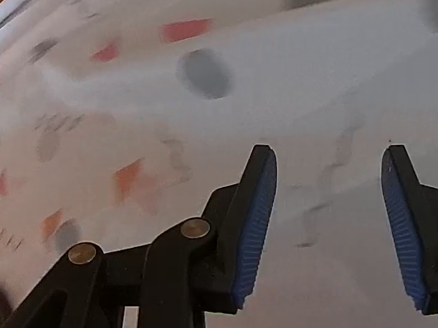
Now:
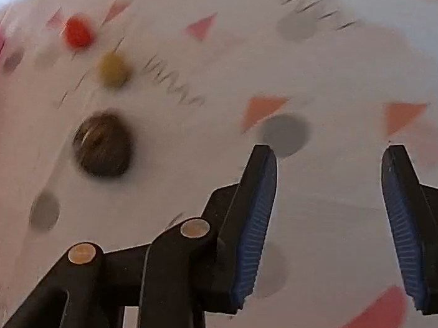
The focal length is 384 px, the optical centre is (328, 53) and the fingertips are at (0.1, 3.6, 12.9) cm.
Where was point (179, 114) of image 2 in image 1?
[17, 259]
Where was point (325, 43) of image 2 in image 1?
[66, 148]
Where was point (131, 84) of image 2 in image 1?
out of view
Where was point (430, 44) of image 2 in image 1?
[123, 105]
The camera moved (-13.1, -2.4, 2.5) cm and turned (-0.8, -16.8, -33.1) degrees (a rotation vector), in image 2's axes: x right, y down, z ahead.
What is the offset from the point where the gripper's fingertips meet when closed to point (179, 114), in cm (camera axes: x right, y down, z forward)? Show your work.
Same point in image 1: (17, 259)
Lens distortion: too large to triangulate
Depth ≈ 24.3 cm
Right of the camera ≈ -10.0 cm
Down from the camera ≈ 4.2 cm
Offset = (right, down, depth) − fingertips = (-10.0, 4.2, 24.3) − (0.1, 3.6, 12.9) = (-10.1, 0.6, 11.4) cm
Would the fingertips close on that exact spot? no
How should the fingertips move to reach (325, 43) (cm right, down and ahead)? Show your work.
Same point in image 1: (66, 148)
Lens distortion: too large to triangulate
Depth ≈ 26.4 cm
Right of the camera = (x − centre x) × depth / focal length = (325 − 328) × 26.4 / 384 = -0.2 cm
Down from the camera = (y − centre y) × depth / focal length = (43 − 53) × 26.4 / 384 = -0.7 cm
Offset = (right, down, depth) − fingertips = (-0.2, -0.7, 26.4) − (0.1, 3.6, 12.9) = (-0.3, -4.3, 13.5) cm
Would the fingertips close on that exact spot? no
